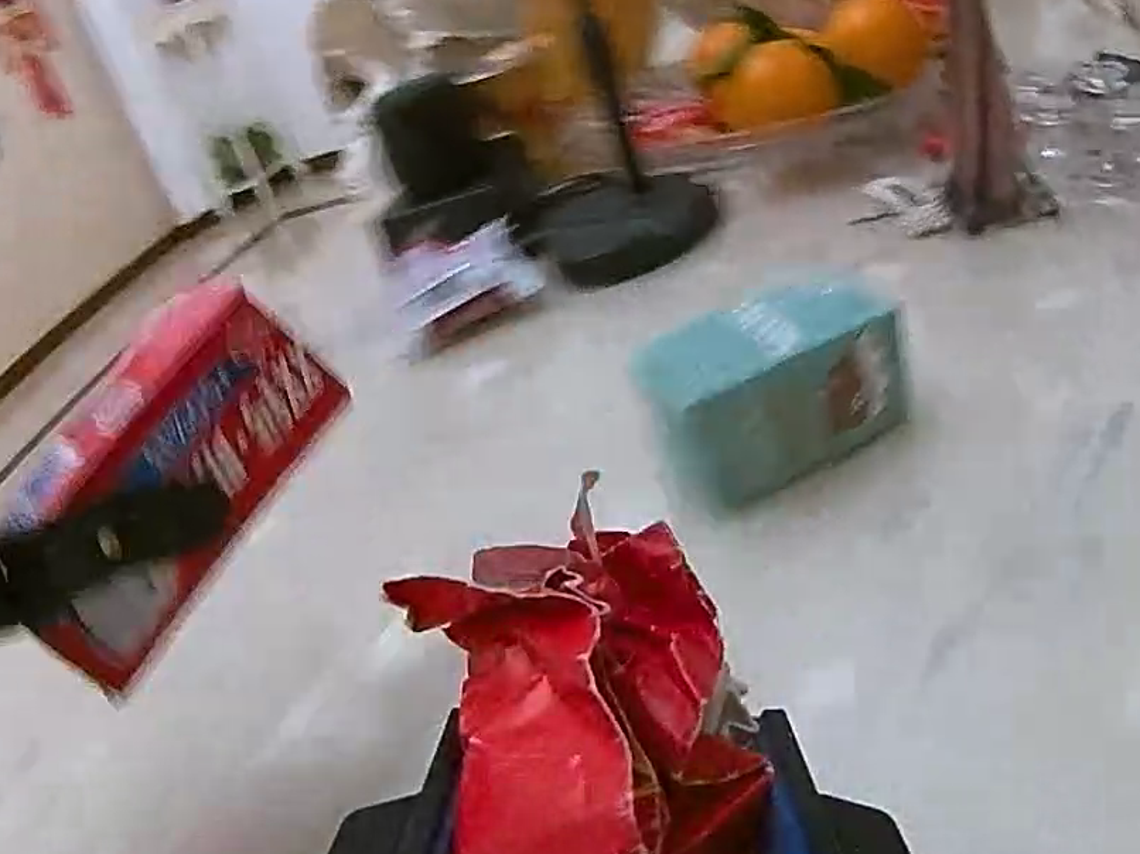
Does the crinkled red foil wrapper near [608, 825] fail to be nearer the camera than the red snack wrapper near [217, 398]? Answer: No
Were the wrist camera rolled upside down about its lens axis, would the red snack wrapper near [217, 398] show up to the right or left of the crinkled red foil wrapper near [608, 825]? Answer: Right
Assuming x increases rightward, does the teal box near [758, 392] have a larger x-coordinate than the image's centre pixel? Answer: Yes
